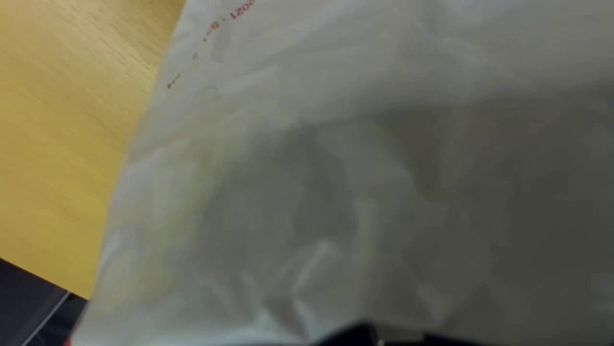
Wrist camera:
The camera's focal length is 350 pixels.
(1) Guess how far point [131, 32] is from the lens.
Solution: 25.0 centimeters
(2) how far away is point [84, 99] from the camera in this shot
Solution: 28.5 centimeters
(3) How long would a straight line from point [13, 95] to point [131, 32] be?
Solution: 12.8 centimeters
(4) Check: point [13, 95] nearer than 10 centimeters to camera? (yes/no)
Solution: no
